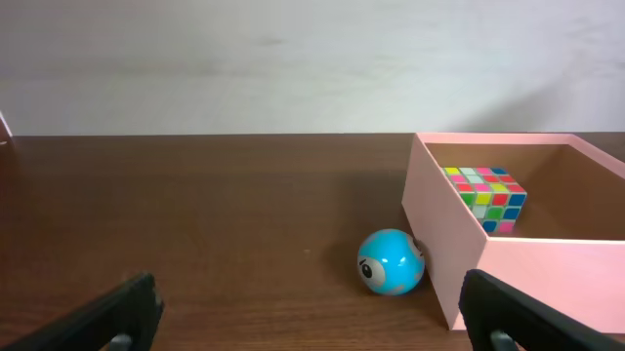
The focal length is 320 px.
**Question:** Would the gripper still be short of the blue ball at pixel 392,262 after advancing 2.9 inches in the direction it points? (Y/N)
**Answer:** Y.

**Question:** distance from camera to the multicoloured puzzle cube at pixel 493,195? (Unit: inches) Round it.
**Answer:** About 14 inches from the camera.

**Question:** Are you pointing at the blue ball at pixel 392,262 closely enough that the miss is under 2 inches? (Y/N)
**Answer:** N.

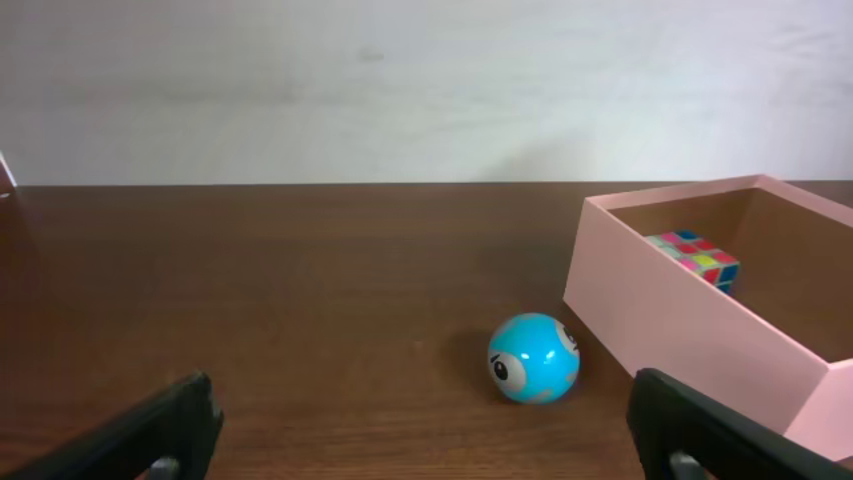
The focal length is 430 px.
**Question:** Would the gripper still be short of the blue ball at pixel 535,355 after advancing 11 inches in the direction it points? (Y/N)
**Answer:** N.

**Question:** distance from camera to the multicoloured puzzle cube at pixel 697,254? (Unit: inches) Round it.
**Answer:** About 14 inches from the camera.

